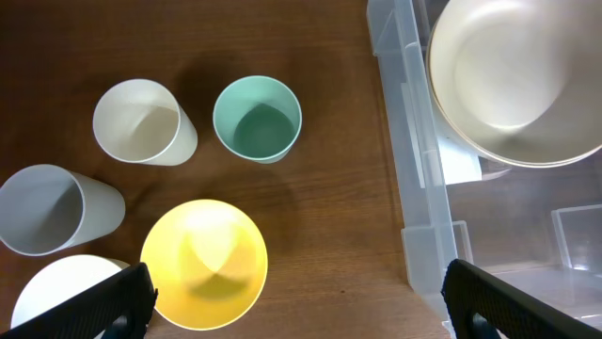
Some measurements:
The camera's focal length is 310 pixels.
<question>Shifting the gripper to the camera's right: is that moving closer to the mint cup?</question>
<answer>no</answer>
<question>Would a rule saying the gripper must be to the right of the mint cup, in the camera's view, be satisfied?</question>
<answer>yes</answer>
